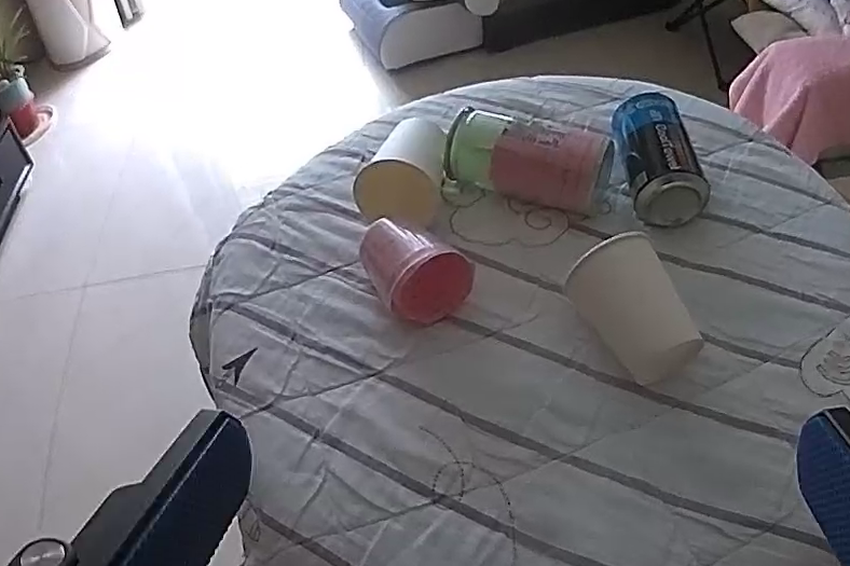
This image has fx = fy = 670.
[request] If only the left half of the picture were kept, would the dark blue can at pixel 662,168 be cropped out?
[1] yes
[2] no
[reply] 1
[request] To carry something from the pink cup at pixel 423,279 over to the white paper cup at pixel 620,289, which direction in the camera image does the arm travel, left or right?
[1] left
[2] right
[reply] 2
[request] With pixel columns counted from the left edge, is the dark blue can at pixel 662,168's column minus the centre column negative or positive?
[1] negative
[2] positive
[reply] 2
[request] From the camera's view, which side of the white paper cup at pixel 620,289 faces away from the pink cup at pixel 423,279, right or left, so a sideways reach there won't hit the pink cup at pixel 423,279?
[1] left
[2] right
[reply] 2
